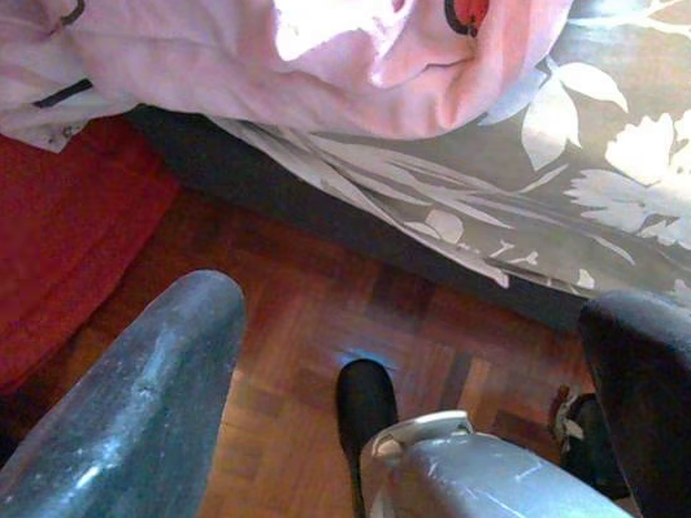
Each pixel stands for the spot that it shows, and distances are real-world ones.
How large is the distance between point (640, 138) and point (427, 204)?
5.95 inches

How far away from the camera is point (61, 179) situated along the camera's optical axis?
1.491 feet

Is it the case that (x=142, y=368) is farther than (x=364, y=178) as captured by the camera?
No

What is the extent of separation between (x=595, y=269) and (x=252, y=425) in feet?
1.404

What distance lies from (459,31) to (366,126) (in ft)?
0.193

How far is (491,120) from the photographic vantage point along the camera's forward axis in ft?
0.881

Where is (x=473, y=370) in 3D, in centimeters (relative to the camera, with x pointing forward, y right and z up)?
(64.2, 16.1, -14.1)

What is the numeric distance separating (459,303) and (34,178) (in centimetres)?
46.9

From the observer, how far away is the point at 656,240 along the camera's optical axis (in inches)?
12.27

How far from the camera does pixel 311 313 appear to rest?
0.646 metres

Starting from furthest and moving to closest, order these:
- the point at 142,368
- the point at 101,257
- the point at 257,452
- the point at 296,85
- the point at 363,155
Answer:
the point at 257,452 → the point at 101,257 → the point at 363,155 → the point at 296,85 → the point at 142,368

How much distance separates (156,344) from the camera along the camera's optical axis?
70 millimetres

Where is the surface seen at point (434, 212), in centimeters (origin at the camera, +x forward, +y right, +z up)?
(38.8, 6.6, 3.5)

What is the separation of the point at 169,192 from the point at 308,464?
0.359m

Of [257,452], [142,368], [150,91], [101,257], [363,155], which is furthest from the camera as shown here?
[257,452]

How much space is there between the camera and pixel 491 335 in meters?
0.651

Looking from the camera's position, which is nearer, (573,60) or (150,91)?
(573,60)

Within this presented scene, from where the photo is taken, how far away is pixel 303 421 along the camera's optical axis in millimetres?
621

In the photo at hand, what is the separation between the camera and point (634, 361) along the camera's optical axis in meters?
0.080

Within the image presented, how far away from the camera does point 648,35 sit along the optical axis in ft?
0.808

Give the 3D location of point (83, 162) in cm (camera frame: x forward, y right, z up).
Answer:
(47.3, -23.1, 8.5)

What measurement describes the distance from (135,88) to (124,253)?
0.330 m
